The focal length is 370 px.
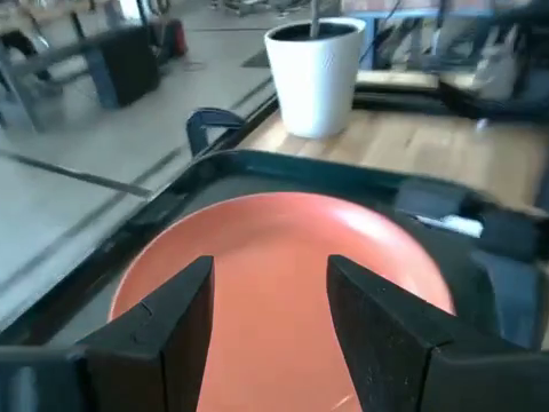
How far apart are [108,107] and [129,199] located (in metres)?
1.779

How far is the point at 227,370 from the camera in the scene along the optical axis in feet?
0.872

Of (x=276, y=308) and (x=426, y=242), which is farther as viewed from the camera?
(x=426, y=242)

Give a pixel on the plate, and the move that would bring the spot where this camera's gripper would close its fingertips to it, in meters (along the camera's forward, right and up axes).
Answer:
[272, 269], offset (0.233, -0.003, -0.038)

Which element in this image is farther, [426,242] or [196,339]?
[426,242]

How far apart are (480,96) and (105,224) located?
1.861 meters

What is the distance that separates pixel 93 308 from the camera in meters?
0.327

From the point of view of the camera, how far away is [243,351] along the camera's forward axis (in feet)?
0.910

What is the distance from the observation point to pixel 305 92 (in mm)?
509

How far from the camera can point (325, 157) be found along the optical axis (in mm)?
509

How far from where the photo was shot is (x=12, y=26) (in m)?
2.766

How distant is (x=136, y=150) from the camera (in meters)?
2.649

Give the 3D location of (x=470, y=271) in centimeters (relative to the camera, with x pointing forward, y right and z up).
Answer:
(33.0, 16.6, -5.6)

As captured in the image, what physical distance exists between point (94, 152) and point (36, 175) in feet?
1.432

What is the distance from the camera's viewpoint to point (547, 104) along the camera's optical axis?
50.3 cm

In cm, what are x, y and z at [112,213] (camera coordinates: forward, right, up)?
(203.3, -92.2, -4.2)

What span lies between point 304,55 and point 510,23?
262mm

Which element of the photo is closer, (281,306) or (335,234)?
(281,306)
